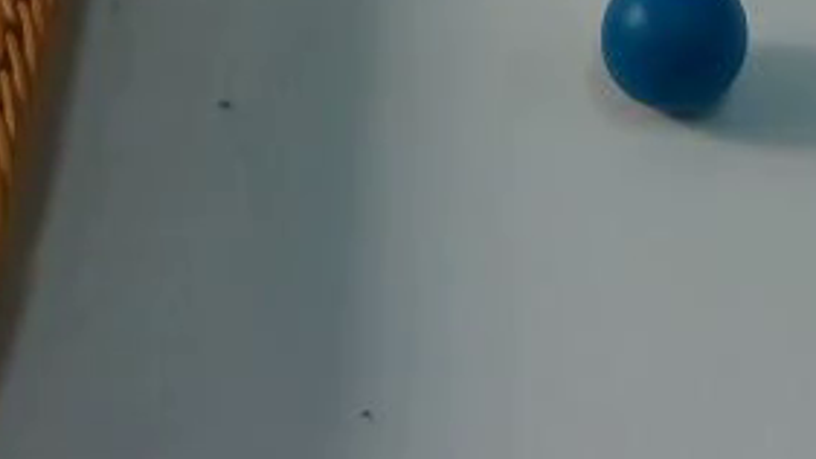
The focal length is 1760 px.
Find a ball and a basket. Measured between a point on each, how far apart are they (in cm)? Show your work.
Ball: at (672, 39), depth: about 49.3 cm
Basket: at (30, 30), depth: about 48.1 cm
Gap across the image: about 17.4 cm
Depth gap = 49.3 - 48.1 = 1.2 cm
Total distance = sqrt(gap across the image^2 + depth gap^2) = sqrt(17.4^2 + 1.2^2) = 17.4 cm
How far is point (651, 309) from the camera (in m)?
0.47
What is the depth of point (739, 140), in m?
0.51
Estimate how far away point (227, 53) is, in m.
0.54
